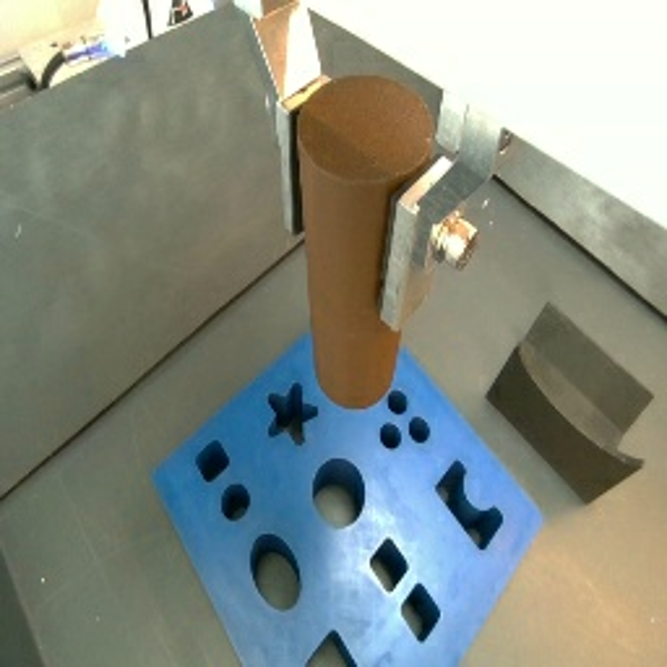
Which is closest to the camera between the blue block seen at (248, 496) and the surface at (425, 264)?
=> The surface at (425, 264).
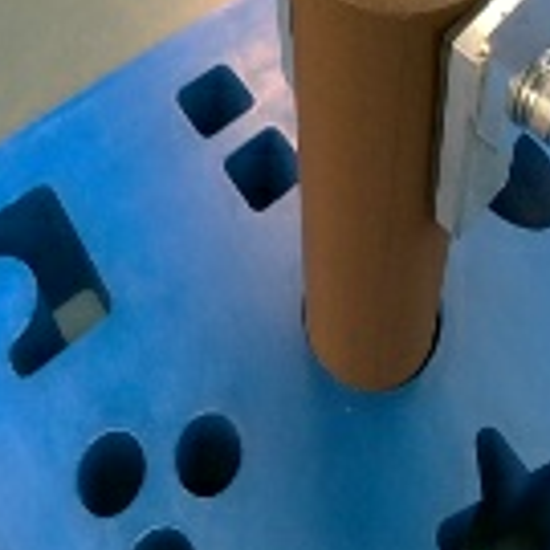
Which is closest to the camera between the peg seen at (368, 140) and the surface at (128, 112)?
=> The peg seen at (368, 140).
